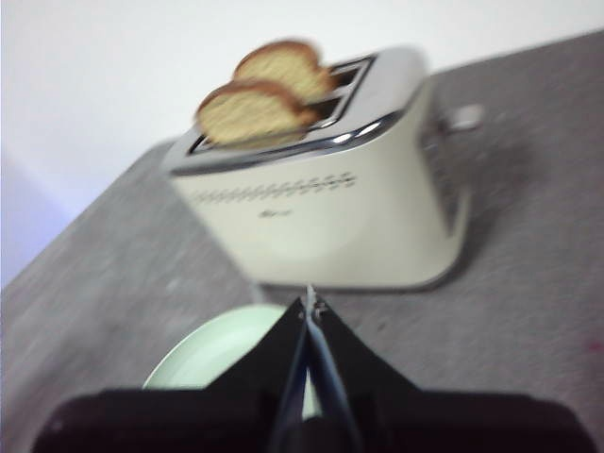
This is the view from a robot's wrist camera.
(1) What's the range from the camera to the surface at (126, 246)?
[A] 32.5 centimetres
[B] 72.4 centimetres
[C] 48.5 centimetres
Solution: B
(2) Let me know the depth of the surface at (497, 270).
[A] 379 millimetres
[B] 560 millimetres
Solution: A
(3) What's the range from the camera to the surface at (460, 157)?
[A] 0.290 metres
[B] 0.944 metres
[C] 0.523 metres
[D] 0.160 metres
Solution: C
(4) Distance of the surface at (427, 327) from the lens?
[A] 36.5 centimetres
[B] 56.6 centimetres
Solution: A
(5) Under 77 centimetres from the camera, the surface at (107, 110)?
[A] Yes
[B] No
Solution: B
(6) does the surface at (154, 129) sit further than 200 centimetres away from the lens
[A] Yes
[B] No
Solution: B
